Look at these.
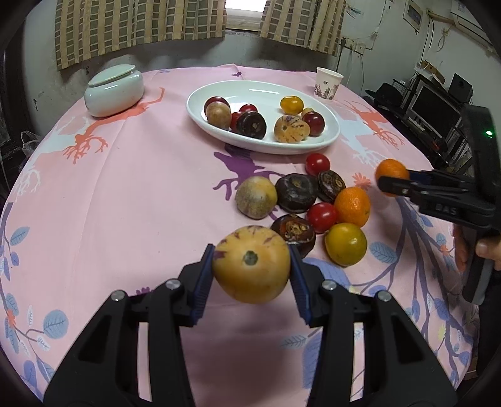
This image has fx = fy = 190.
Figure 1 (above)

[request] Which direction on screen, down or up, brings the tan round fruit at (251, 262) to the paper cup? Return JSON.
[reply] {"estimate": "up"}
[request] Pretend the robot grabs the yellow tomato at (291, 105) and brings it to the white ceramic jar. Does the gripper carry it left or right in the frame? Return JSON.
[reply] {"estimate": "left"}
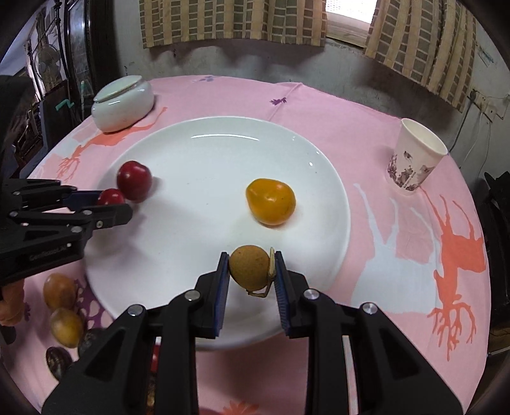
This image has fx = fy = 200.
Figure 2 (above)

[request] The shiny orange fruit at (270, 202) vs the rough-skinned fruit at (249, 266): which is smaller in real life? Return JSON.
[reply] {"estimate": "rough-skinned fruit"}
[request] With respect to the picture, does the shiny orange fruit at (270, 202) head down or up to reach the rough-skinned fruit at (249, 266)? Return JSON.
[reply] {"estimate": "down"}
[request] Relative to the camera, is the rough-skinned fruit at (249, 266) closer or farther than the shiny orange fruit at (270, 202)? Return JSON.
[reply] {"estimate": "closer"}
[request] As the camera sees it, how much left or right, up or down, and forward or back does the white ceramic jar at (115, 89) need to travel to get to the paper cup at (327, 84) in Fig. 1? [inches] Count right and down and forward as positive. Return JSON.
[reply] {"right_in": 17.5, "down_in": -3.2, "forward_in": 5.5}
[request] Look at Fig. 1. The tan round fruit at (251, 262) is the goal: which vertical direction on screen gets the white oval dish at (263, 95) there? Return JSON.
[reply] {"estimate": "down"}
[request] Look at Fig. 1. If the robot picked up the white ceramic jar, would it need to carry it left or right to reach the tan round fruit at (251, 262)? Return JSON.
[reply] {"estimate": "right"}
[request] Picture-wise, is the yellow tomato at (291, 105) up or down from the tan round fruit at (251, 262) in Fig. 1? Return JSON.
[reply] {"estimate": "up"}
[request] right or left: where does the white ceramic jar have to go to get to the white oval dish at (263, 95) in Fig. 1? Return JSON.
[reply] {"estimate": "right"}
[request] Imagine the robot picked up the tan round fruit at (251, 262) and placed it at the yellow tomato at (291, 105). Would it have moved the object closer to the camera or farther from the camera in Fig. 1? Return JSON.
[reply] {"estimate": "farther"}
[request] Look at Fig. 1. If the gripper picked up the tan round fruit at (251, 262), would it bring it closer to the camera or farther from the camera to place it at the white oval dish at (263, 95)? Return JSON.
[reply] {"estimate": "farther"}
